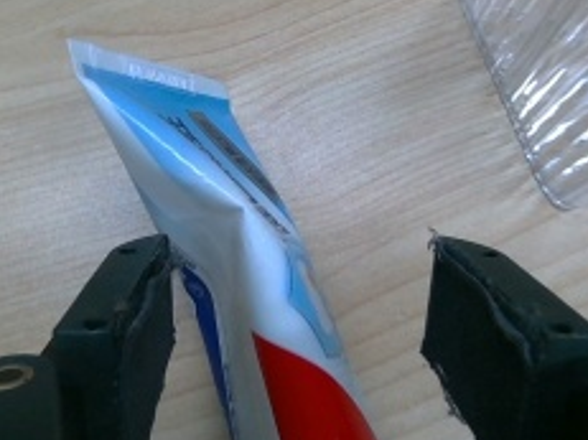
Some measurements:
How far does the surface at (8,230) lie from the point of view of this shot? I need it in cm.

Approximately 15.4 cm

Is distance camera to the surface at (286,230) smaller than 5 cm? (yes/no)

No

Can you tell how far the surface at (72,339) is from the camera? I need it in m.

Approximately 0.069 m

